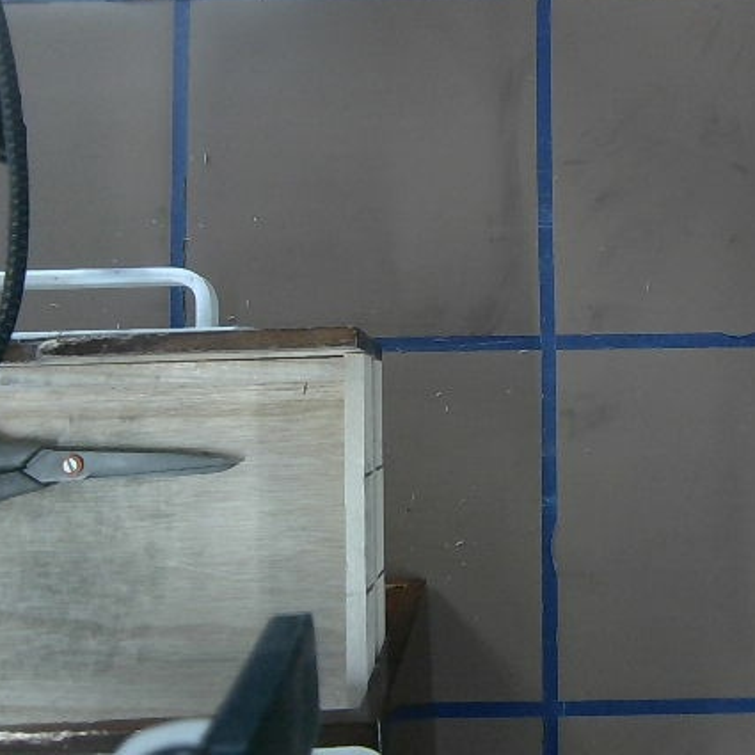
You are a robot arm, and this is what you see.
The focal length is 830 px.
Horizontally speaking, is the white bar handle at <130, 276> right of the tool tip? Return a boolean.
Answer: False
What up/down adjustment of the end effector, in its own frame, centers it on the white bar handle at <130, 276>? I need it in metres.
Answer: 0.059 up
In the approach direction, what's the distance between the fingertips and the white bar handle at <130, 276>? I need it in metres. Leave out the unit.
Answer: 0.244
